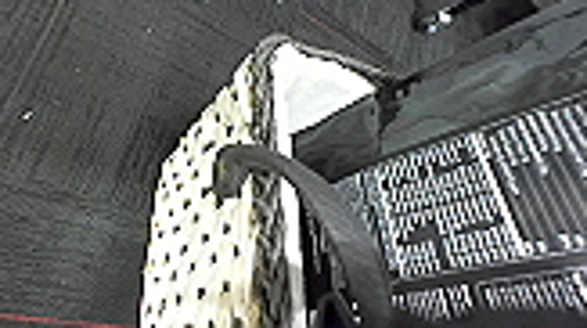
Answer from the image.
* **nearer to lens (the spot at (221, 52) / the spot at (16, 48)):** The spot at (16, 48).
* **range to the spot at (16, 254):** 56 cm.
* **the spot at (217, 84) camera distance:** 82 cm.
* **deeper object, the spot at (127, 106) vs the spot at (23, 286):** The spot at (127, 106).
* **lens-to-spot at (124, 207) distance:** 66 cm.
